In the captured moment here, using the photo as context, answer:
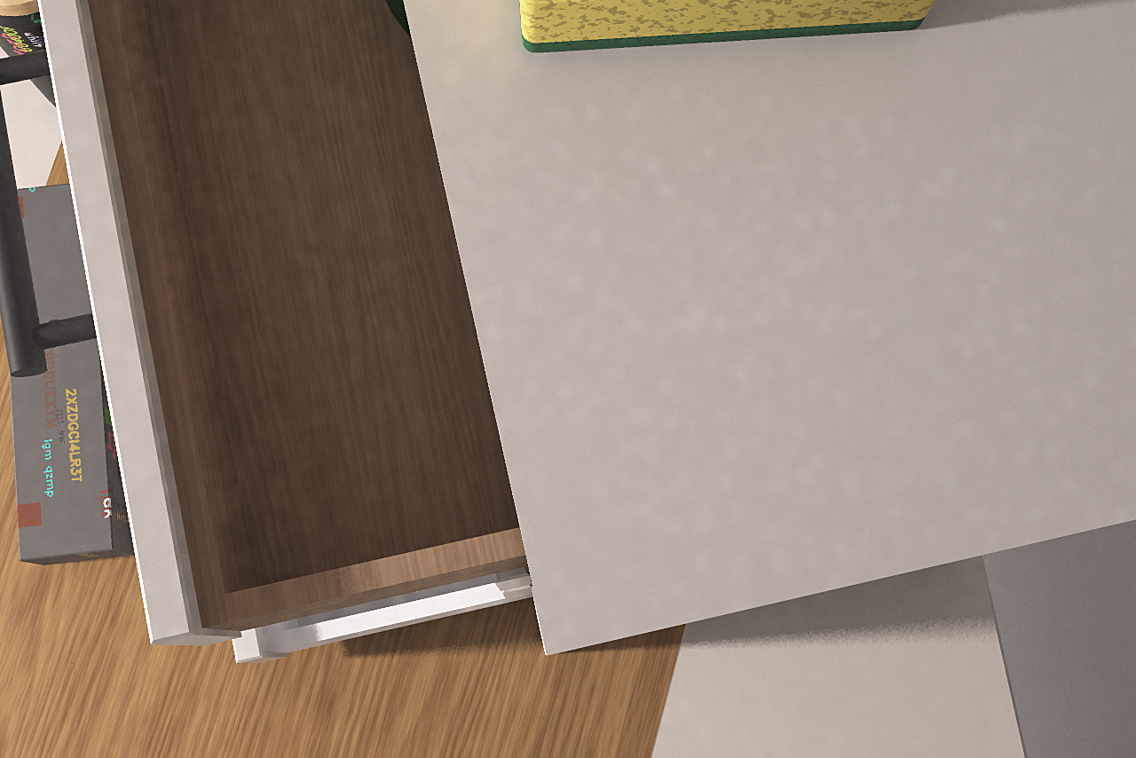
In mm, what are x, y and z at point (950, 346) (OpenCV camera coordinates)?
(104, -9, 409)

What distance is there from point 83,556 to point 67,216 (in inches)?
6.74

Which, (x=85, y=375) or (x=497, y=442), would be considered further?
(x=85, y=375)

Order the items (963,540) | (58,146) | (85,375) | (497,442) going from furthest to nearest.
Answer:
1. (58,146)
2. (85,375)
3. (497,442)
4. (963,540)

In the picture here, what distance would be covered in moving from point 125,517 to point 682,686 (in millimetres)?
294

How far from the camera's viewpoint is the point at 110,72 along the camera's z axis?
45.3 cm

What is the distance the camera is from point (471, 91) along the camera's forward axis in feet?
1.377

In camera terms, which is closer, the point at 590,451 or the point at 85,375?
the point at 590,451

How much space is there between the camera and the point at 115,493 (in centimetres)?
74.5

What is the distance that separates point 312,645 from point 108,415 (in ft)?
0.507

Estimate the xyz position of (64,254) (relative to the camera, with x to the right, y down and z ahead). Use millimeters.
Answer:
(-253, -63, 756)

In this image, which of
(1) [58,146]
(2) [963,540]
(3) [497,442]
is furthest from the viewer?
(1) [58,146]

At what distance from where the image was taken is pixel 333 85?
1.673ft

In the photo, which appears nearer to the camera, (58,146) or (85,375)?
(85,375)

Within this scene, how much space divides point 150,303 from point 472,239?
102 millimetres

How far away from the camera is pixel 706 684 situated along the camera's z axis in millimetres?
760

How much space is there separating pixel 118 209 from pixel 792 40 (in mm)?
199

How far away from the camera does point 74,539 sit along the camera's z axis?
0.730 m

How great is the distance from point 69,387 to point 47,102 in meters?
0.170

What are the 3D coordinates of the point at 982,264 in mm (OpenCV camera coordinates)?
(114, -32, 413)

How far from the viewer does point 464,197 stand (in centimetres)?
41.4

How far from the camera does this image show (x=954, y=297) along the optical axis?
411 millimetres

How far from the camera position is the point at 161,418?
43.2 centimetres
